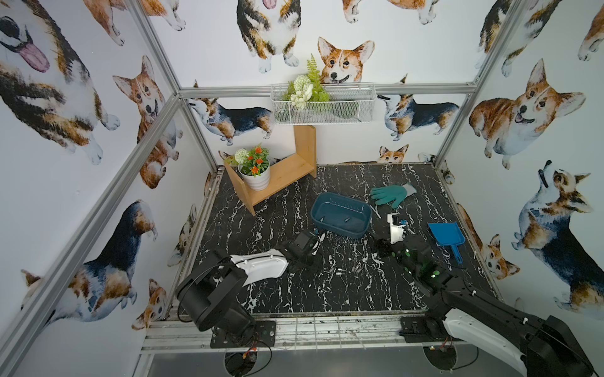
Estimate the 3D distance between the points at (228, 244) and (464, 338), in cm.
83.6
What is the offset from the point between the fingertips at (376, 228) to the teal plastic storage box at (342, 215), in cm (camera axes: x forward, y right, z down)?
21.9, -9.6, -1.8
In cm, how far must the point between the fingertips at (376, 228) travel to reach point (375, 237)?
9.9
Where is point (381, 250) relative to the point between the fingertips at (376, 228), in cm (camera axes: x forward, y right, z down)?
-9.4, -0.7, 5.3
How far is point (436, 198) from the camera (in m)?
1.103
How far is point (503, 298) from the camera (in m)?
0.866
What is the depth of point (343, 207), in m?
1.069
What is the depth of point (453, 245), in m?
0.930
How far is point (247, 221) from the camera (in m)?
1.033
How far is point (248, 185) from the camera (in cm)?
101.3
